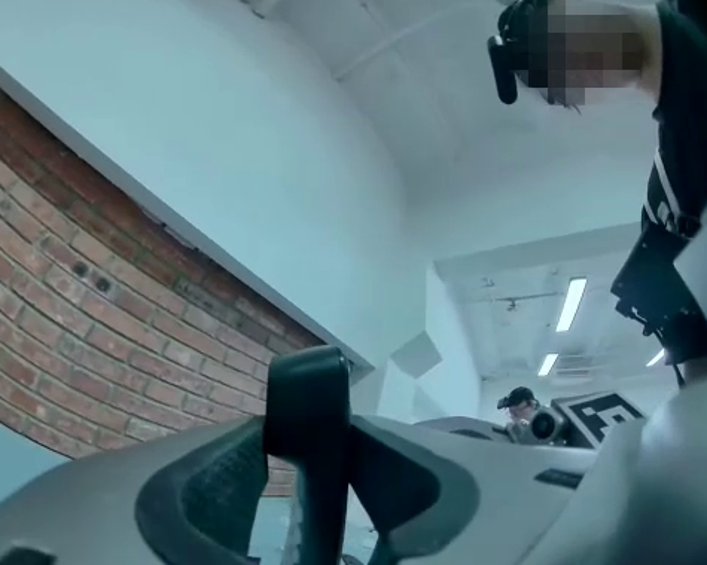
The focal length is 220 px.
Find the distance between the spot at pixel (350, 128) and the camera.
~133.2 cm
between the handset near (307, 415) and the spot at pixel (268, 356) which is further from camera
the spot at pixel (268, 356)
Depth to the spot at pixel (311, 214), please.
~83.8 cm
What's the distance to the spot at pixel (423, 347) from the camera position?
~111.8 cm
